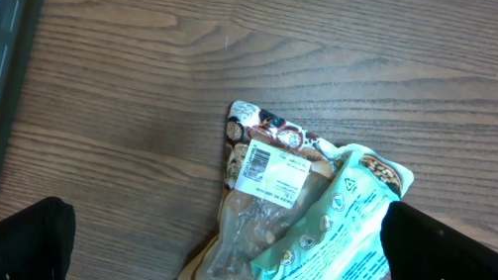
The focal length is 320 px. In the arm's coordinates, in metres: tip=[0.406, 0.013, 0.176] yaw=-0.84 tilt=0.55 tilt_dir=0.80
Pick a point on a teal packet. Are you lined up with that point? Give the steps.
Teal packet: at (329, 248)
Spot straight below the gripper: (230, 165)
Error right in the image: about 0.069 m
Error up in the image: about -0.054 m
Image right, in the arm's axes = (cos(yaw), sin(yaw)) = (cos(-0.84), sin(-0.84)) = (0.667, -0.745)
Image up, in the arm's axes = (-sin(yaw), cos(yaw)) = (0.745, 0.667)
Move = error right * image right + error up * image up = 0.069 * (0.667, -0.745) + (-0.054) * (0.745, 0.667) = (0.006, -0.087) m
Target = tip + move = (0.406, 0.013) + (0.006, -0.087) = (0.412, -0.074) m
Distance to move = sqrt(0.006^2 + (-0.087)^2) = 0.087 m
Lined up (within 0.02 m)? 0.087 >= 0.02, so no
